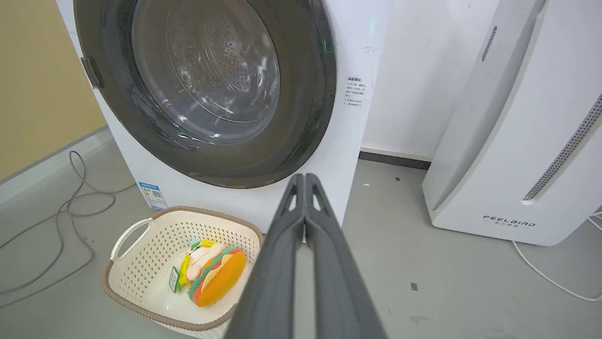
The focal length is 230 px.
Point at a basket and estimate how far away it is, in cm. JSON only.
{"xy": [138, 271], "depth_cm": 52.7}
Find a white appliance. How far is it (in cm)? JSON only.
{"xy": [513, 182], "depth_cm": 56.7}
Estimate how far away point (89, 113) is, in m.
1.01
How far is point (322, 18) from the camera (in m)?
0.30
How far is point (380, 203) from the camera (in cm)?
84.1
